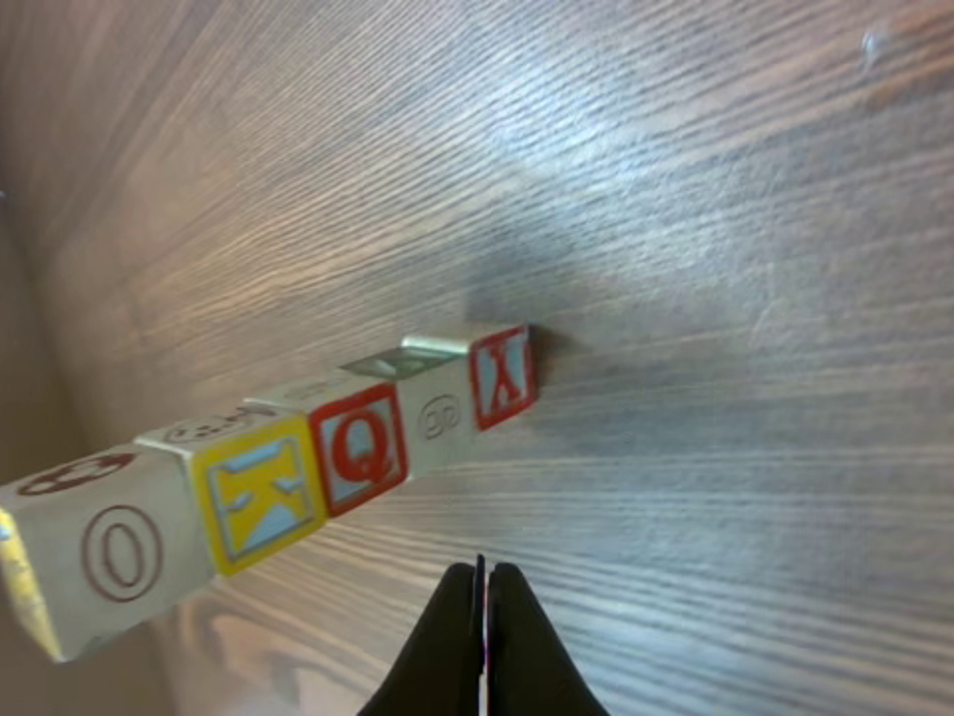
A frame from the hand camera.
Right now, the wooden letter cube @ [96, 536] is 7.6 centimetres from the gripper tips.
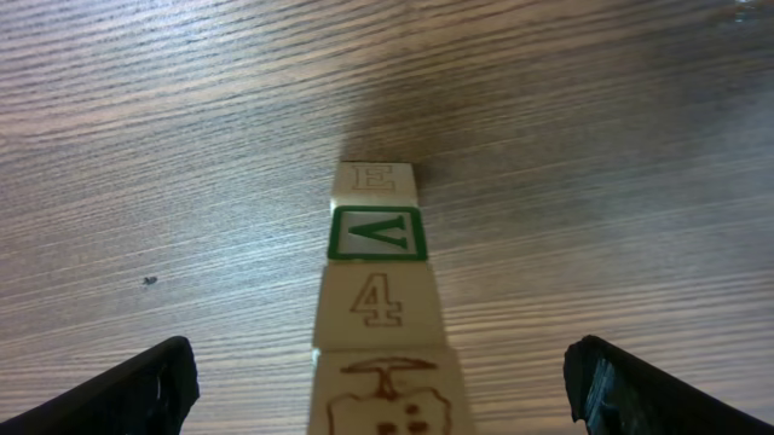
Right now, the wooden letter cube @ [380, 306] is 1.2 centimetres from the gripper tips.
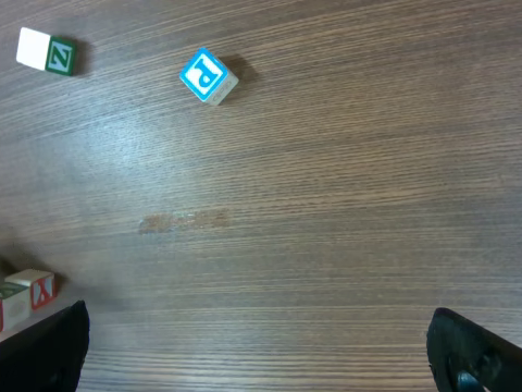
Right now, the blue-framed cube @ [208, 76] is 21.5 centimetres from the gripper tips.
